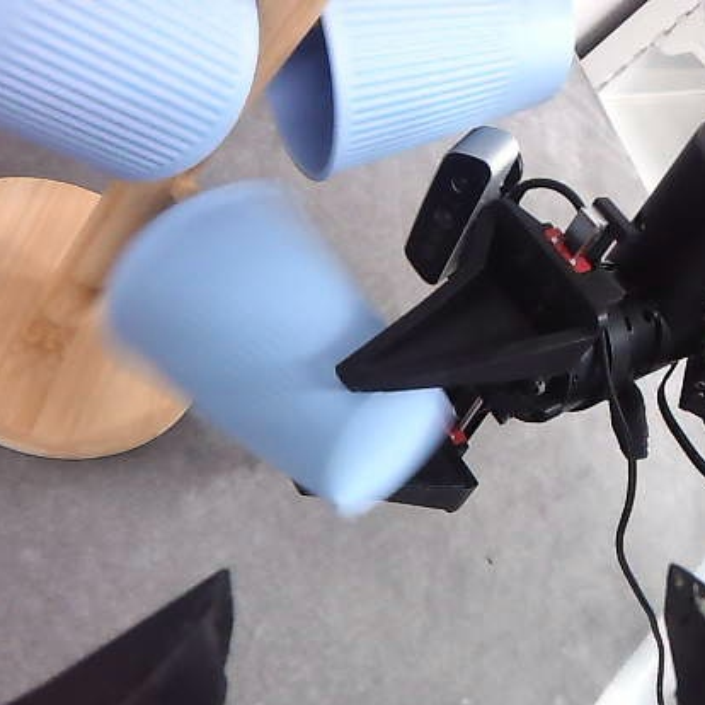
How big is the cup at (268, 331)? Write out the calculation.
True size ≈ 12.0 cm
Opposite edges: (157, 220), (411, 474)
Apparent size = √((411 − 157)² + (474 − 220)²) = 359 px
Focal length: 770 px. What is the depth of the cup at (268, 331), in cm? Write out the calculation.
Depth = focal length × true size / apparent size = 770 × 12.0 / 359 = 25.7 cm
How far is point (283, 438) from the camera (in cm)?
25.5
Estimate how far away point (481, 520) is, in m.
0.54
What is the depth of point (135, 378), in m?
0.40
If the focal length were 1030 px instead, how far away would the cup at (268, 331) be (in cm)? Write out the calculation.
Depth = focal length × true size / apparent size = 1030 × 12.0 / 359 = 34.4 cm
